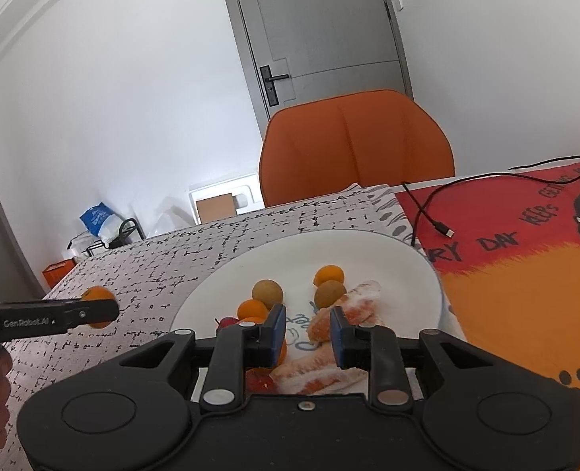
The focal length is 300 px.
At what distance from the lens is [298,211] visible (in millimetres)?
447

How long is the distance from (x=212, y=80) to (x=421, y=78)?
1.104 meters

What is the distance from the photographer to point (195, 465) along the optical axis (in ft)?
0.121

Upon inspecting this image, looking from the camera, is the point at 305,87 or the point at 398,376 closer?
the point at 398,376

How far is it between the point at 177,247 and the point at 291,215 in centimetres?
18.8

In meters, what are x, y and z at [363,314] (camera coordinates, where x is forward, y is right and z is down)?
(0.191, 0.049, 0.053)

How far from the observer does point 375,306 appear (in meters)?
0.197

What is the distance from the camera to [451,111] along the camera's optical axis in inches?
40.70

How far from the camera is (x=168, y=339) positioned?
8.3 centimetres

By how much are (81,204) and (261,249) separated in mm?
2169

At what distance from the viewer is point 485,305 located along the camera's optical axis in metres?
0.196

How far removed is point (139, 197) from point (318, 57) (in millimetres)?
1394

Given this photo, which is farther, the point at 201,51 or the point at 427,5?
the point at 201,51

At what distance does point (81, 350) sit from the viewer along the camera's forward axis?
0.872 ft

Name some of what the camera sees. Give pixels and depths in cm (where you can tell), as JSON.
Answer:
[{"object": "plate", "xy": [235, 273], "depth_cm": 27.5}, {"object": "red fruit", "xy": [228, 322]}, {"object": "orange chair", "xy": [356, 145], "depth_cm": 70.5}, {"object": "black cable", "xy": [423, 207]}]

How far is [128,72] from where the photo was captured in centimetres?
141.5

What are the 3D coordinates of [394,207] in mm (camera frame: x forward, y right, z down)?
(358, 131, -36)

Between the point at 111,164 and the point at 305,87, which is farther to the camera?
the point at 111,164
